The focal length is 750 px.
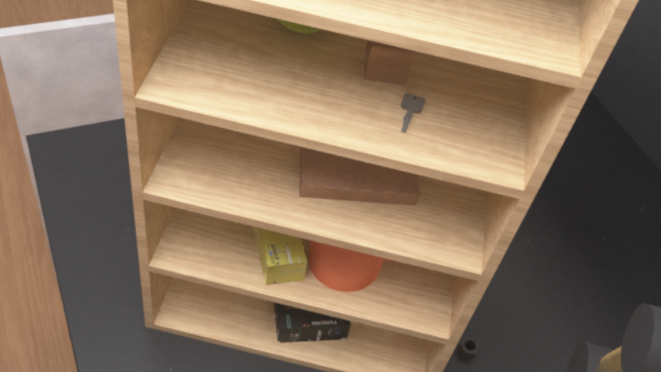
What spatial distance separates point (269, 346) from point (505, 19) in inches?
22.26

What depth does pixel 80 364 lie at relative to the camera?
95.9 cm

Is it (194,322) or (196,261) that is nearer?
(196,261)

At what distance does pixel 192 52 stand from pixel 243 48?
5.2cm

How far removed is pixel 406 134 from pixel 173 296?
474mm

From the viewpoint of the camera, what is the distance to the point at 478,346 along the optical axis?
1.038 meters

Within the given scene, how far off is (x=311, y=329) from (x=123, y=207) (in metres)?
0.358

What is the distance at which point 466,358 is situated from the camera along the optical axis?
1.040 metres

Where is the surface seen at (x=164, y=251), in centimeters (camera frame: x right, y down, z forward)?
(-20.2, 7.9, 91.1)

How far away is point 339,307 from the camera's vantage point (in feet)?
2.927

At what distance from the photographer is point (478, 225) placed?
32.50 inches

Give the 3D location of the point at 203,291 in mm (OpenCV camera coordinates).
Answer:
(-176, 147, 1039)

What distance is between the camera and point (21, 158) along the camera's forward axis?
2156mm

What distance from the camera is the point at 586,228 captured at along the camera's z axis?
122.8cm

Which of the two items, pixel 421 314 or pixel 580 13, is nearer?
pixel 580 13

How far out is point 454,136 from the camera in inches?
28.12

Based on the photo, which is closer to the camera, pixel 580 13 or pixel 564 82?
pixel 564 82
